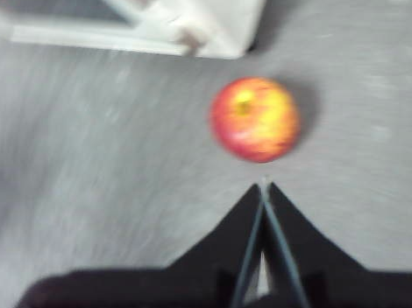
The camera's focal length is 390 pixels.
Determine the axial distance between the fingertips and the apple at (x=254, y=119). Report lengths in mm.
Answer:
~188 millimetres
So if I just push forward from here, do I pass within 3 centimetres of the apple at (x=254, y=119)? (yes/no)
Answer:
no
